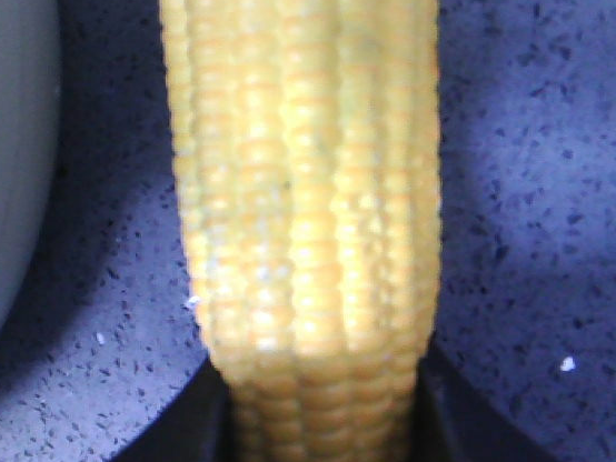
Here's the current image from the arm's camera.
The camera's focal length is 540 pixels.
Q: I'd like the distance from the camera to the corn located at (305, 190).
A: 79 mm or so.
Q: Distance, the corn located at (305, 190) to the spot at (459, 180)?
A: They're about 58 mm apart.
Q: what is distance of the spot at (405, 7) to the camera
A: Close to 78 mm.
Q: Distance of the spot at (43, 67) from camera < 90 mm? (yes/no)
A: no
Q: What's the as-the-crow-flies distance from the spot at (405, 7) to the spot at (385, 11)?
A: 4 mm or so.
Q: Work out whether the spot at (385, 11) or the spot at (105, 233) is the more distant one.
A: The more distant is the spot at (105, 233).
